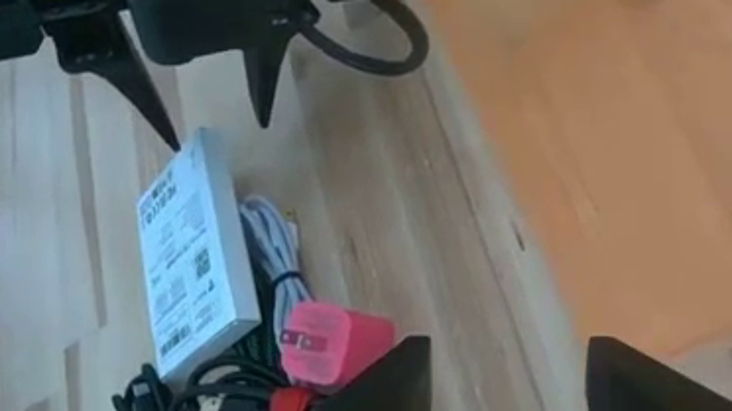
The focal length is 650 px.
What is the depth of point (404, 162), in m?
0.33
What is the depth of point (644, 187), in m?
0.27
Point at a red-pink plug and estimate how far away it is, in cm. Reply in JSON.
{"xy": [337, 341], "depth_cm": 27.7}
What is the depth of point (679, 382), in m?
0.09
